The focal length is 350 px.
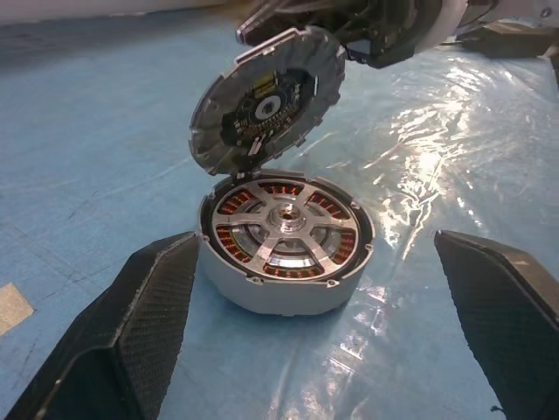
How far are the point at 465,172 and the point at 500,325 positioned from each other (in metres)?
0.269

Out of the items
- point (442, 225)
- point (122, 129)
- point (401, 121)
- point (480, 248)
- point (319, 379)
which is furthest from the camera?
point (401, 121)

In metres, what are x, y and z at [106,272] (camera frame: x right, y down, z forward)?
(-0.092, 0.032, 0.178)

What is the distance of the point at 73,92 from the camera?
33.5cm

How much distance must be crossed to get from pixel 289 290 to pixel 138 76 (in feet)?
1.127

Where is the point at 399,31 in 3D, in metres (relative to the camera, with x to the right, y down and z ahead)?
(0.064, -0.097, 0.182)

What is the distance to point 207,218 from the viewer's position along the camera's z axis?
0.171 meters

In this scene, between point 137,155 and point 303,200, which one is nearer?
point 303,200

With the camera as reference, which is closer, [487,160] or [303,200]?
[303,200]

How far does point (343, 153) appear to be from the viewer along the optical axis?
313mm

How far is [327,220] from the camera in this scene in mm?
177

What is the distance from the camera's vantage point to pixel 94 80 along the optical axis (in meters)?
0.363

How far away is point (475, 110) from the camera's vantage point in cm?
43.2

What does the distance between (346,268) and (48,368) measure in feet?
0.400

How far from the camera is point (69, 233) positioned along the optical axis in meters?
0.196

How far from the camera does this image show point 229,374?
0.146 m

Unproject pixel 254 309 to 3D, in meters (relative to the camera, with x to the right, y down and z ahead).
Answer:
(-0.012, 0.046, 0.161)

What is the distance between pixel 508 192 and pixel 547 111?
273 millimetres

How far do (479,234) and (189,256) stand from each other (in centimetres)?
22.4

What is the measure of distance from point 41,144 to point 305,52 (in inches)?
8.97

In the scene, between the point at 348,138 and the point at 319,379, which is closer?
the point at 319,379

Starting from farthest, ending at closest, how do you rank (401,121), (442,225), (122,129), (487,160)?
(401,121)
(487,160)
(122,129)
(442,225)

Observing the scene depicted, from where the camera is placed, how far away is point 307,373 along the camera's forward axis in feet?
0.513
